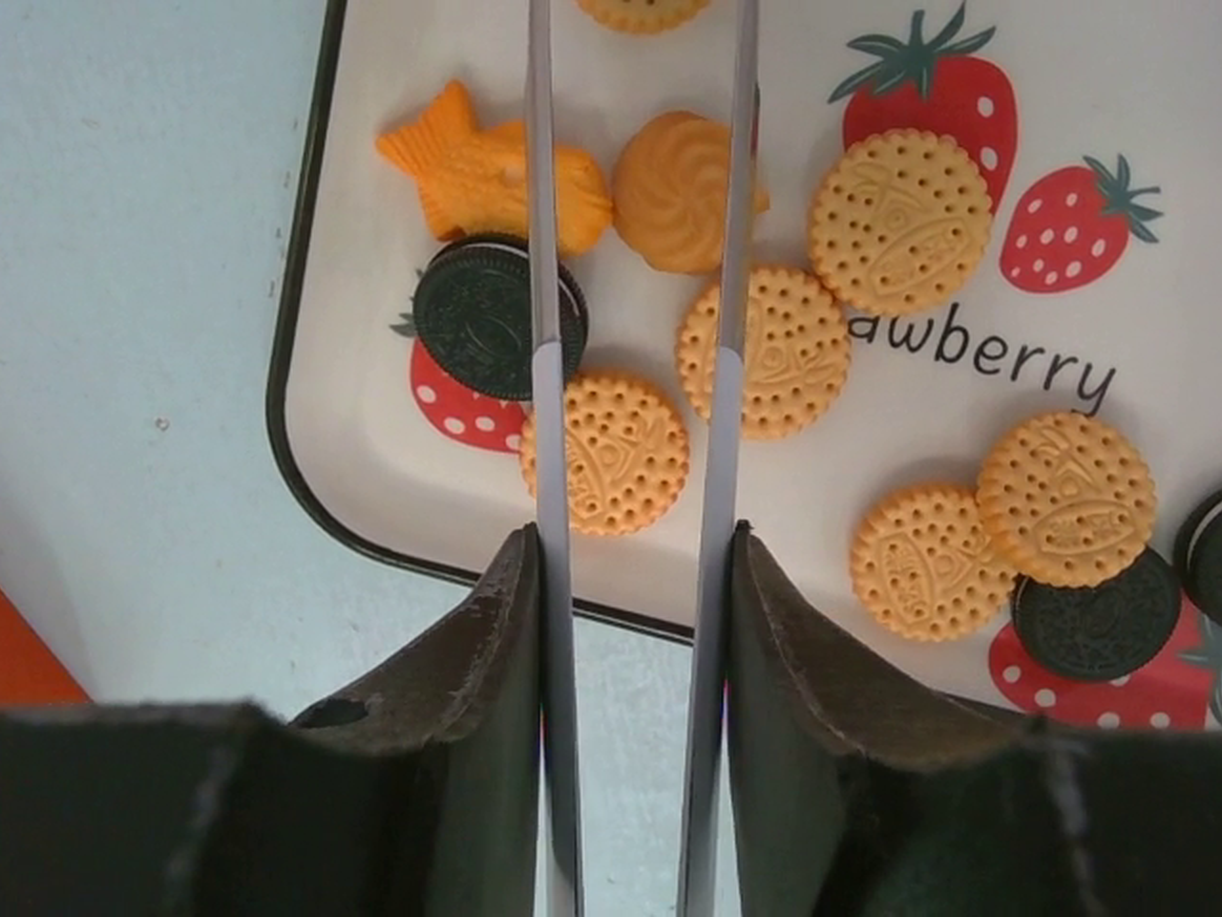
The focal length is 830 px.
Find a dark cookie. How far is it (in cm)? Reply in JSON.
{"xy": [1096, 631], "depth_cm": 23.8}
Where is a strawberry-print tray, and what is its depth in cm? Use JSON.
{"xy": [1207, 138], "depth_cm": 21.6}
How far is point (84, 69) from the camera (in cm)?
22.6
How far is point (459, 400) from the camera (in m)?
0.242
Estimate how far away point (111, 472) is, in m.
0.257
